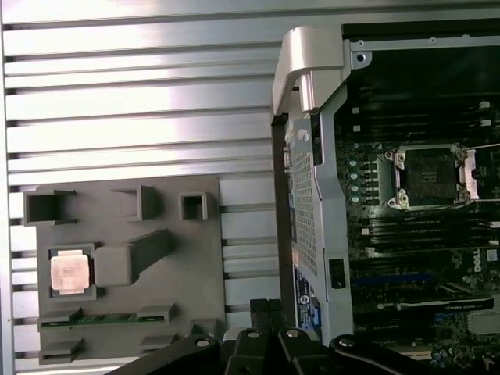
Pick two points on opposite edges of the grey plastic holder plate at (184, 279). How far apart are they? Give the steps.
Actual span ≈ 21.8 cm
Opposite edges: (38, 272), (222, 263)
Span in pixels = √((222 - 38)² + (272 - 263)²) = 184 px
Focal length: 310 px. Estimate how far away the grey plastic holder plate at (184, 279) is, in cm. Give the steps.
Distance from the camera = focal length · actual span / span in pixels = 310 · 21.8 / 184 = 36.7 cm
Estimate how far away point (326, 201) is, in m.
0.204
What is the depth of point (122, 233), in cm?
36.6
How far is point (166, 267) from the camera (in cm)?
36.5
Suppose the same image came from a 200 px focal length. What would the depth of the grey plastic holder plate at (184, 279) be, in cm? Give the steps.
Distance from the camera = focal length · actual span / span in pixels = 200 · 21.8 / 184 = 23.7 cm
